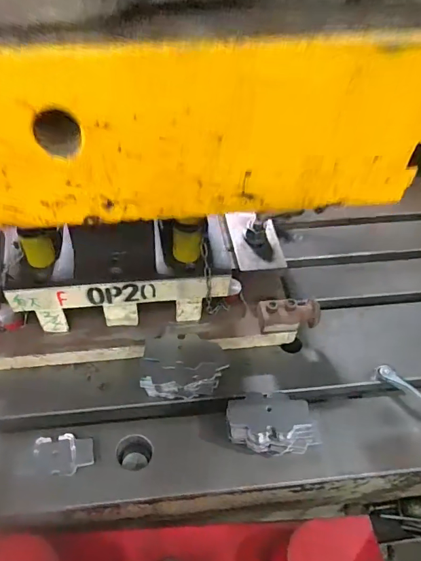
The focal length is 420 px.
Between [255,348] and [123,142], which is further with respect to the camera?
[255,348]

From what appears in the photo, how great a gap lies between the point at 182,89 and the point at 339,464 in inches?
20.39

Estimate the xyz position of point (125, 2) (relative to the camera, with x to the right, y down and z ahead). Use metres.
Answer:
(-0.039, -0.121, 0.216)

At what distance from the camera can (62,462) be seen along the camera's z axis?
535 millimetres

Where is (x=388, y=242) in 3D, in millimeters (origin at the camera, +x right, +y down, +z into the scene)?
(369, -67, 944)

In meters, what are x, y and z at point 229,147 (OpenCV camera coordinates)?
(0.009, -0.067, 0.243)

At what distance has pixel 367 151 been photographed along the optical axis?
0.261 m

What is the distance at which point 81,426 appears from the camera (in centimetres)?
56.9

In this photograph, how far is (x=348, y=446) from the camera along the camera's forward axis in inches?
22.77

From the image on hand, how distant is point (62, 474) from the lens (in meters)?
0.525

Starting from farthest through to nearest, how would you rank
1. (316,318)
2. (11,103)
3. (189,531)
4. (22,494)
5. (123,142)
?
(316,318), (189,531), (22,494), (123,142), (11,103)

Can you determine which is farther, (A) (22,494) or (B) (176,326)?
(B) (176,326)

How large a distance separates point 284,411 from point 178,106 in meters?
0.450

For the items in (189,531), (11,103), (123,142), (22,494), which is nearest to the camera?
(11,103)

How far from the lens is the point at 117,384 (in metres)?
0.625

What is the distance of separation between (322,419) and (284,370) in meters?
0.096

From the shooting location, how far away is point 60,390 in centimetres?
60.9

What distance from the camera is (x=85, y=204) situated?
0.252m

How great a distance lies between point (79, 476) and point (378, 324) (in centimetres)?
57.8

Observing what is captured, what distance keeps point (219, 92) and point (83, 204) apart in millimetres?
94

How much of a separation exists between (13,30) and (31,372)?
52.7 cm

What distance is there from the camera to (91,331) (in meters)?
0.663

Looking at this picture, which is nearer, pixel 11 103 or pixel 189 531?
pixel 11 103
